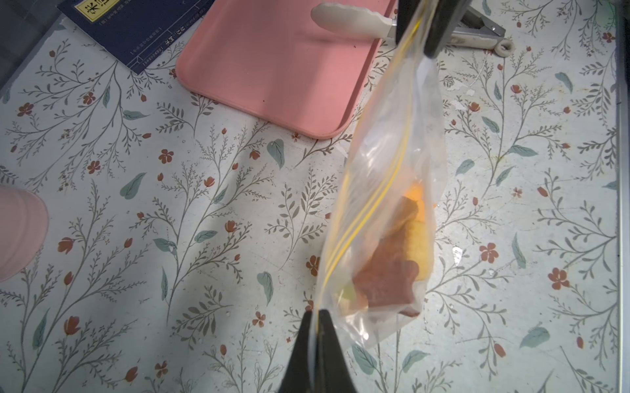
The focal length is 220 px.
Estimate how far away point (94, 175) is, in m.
0.243
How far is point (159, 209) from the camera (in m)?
0.231
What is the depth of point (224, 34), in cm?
28.6
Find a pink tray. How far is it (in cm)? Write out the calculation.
Position in the image: (261, 60)
Edges: (200, 23), (362, 86)
Size in the image = √((362 - 200)² + (86 - 23)²) = 174 px
Real size ≈ 22.2 cm
Depth = focal length × real size / size in the image = 220 × 22.2 / 174 = 28.1 cm
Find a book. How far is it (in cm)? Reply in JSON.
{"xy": [134, 28], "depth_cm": 28.3}
